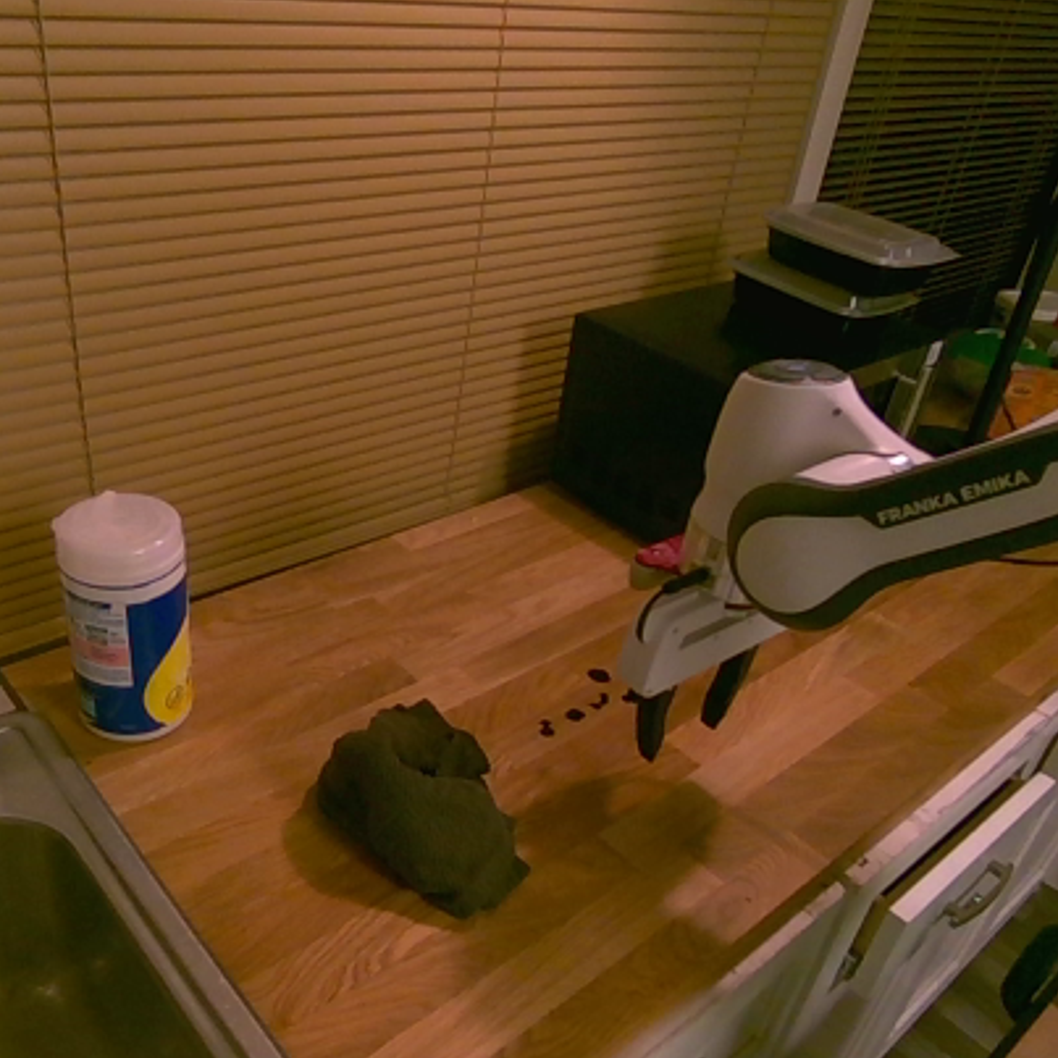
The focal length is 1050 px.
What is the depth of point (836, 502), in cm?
62.9
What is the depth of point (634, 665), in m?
0.811
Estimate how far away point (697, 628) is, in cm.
81.3
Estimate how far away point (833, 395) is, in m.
0.714
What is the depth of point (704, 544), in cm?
79.5
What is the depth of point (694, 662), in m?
0.833
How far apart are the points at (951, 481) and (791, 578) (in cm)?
10.8
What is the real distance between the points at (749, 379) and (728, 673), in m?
0.290
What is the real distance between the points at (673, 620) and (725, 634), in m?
0.081
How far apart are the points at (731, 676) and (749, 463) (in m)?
0.246
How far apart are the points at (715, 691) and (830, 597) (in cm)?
31.1
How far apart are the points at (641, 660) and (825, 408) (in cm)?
22.6
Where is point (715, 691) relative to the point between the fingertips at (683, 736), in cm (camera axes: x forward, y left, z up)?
0.8, -3.0, 3.9
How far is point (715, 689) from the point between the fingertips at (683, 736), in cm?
5.2
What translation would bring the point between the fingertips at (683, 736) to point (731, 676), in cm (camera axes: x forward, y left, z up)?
-1.2, -3.8, 5.5
